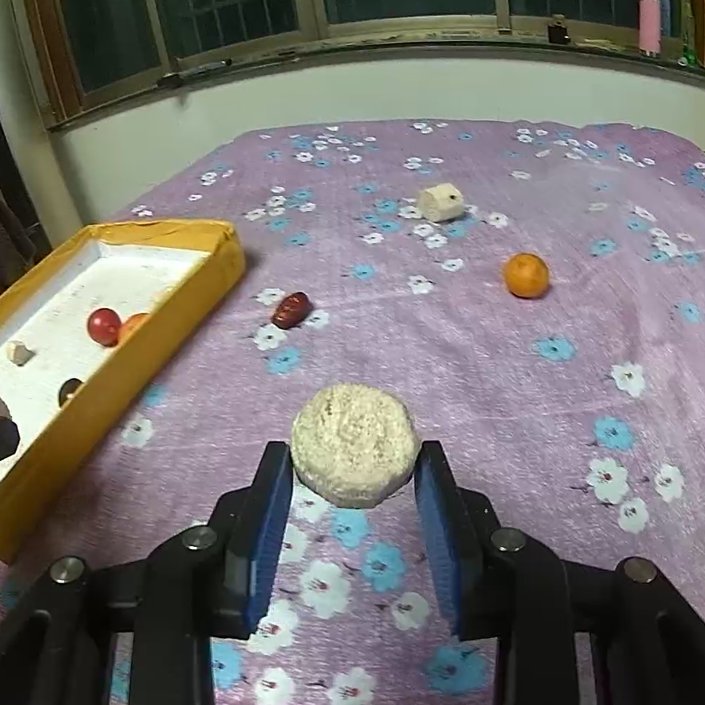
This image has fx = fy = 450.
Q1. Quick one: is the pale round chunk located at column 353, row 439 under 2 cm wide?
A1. No.

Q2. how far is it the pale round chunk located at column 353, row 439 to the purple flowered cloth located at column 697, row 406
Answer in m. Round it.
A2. Around 0.21 m.

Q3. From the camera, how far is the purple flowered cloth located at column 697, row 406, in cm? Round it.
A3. Around 19 cm.

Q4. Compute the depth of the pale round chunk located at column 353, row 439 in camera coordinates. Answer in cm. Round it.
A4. Around 12 cm.

